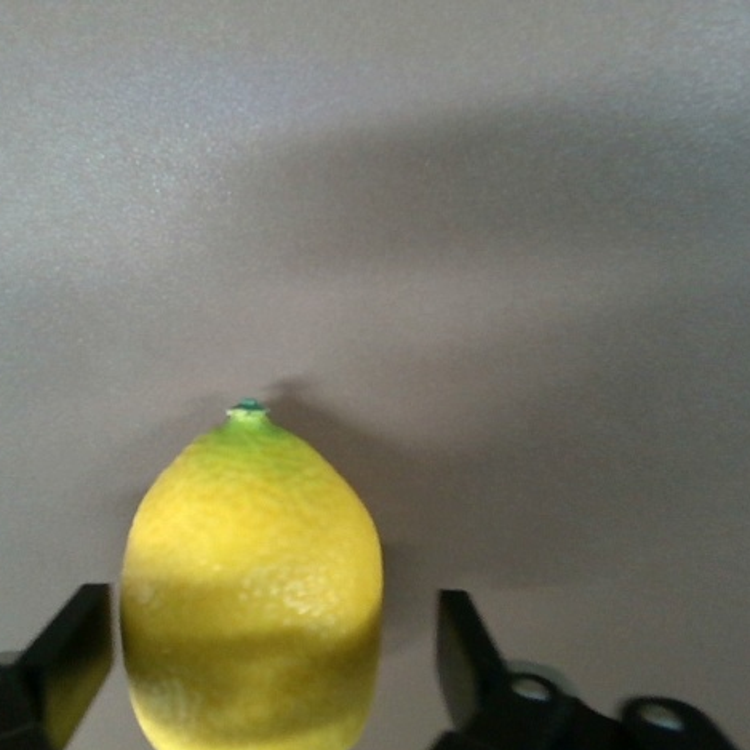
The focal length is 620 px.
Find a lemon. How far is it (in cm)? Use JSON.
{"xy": [253, 574], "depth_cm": 11.8}
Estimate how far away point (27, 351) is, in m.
0.166
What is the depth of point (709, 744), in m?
0.093
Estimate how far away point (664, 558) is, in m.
0.171
